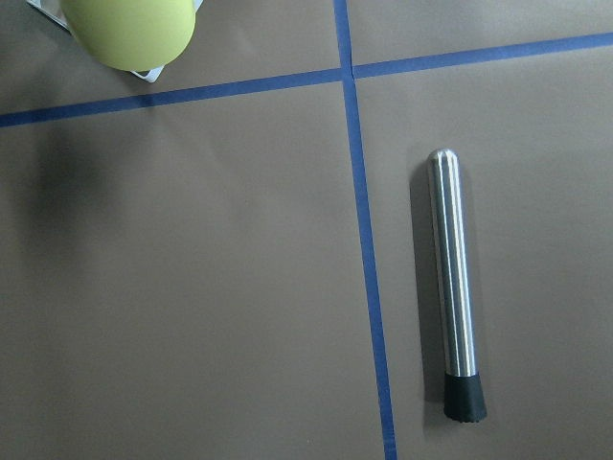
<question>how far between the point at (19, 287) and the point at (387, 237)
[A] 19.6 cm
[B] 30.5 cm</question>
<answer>[B]</answer>
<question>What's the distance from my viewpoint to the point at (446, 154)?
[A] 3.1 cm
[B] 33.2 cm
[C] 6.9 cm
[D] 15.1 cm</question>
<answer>[B]</answer>
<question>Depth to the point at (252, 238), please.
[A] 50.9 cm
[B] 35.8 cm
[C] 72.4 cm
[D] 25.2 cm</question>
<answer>[B]</answer>
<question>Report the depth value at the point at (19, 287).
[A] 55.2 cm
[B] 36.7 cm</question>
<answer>[B]</answer>
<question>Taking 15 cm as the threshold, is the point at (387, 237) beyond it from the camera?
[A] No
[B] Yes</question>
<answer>[B]</answer>
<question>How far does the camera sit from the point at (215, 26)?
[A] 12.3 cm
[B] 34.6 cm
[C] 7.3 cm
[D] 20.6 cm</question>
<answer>[B]</answer>
